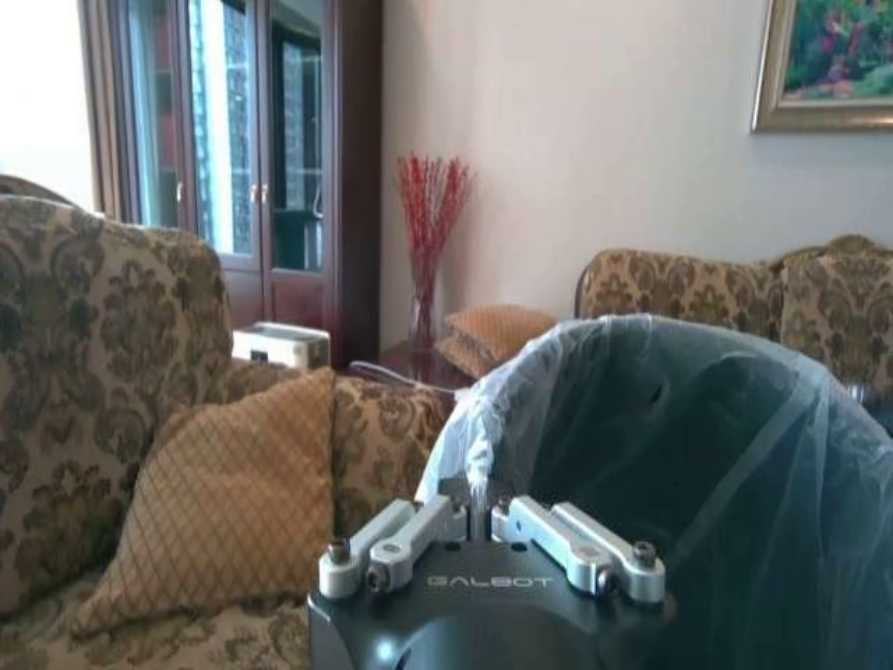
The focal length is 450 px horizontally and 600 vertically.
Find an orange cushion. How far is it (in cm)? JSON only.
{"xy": [225, 487], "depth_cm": 92.7}
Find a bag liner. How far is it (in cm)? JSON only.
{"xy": [482, 432], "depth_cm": 22.0}
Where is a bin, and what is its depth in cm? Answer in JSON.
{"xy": [698, 476], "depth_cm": 28.0}
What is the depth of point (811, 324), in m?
1.71
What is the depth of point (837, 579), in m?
0.24
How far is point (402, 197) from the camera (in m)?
2.30
